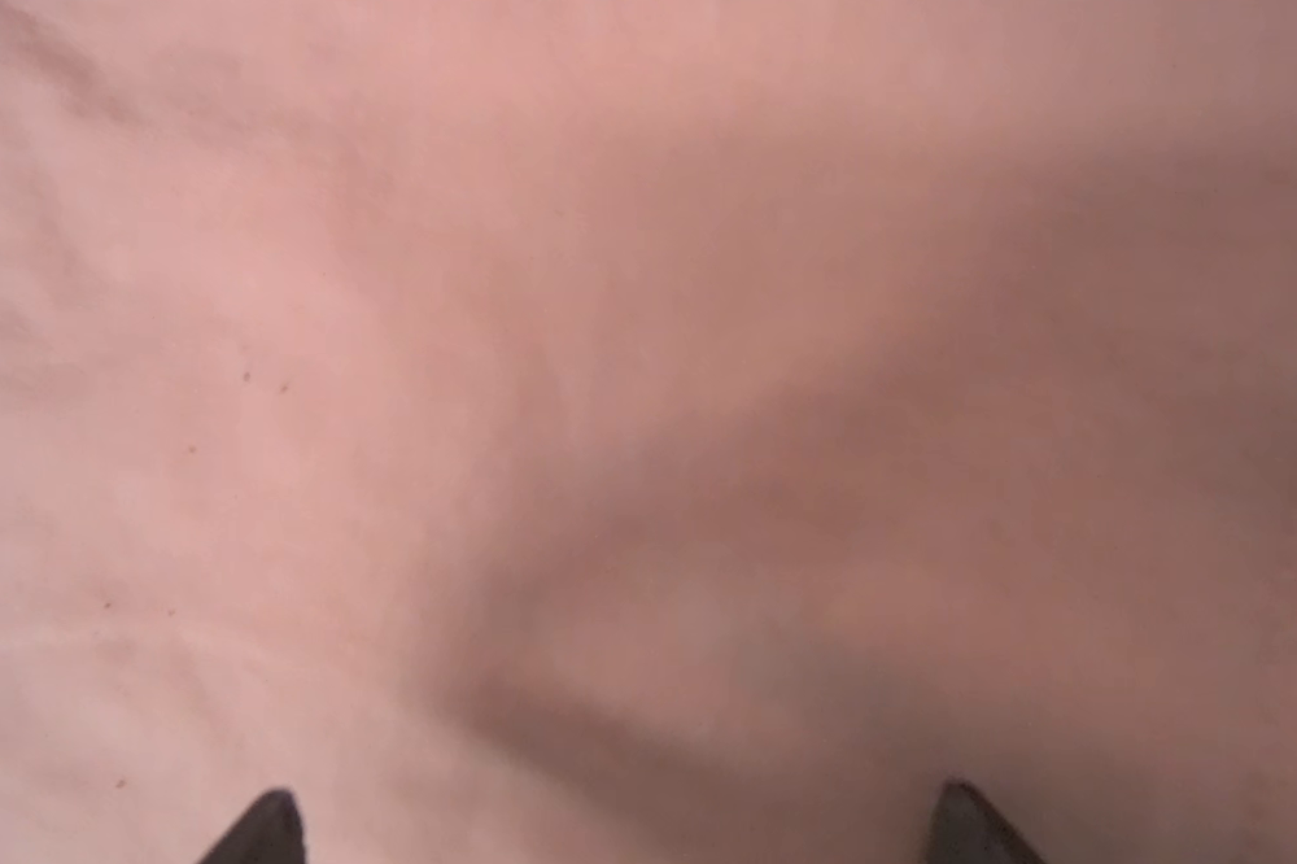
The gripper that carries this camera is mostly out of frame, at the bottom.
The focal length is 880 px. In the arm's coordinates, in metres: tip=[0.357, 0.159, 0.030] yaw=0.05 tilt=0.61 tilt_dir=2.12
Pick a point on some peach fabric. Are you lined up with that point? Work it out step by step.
Peach fabric: at (598, 222)
Where the gripper would land if it went straight down: (642, 782)
Error right in the picture ≈ -0.004 m
Error up in the picture ≈ 0.064 m
Picture right, in the arm's axes = (cos(yaw), sin(yaw)) = (cos(0.05), sin(0.05)) = (0.999, 0.050)
Picture up, in the arm's axes = (-sin(yaw), cos(yaw)) = (-0.050, 0.999)
Move = error right × picture right + error up × picture up = -0.004 × (0.999, 0.050) + 0.064 × (-0.050, 0.999) = (-0.007, 0.064) m
Goal = tip + move = (0.357, 0.159) + (-0.007, 0.064) = (0.350, 0.223) m
Length of the move = √((-0.007)² + 0.064²) = 0.064 m
Lined up (within 0.02 m)? 0.064 ≥ 0.02, so no
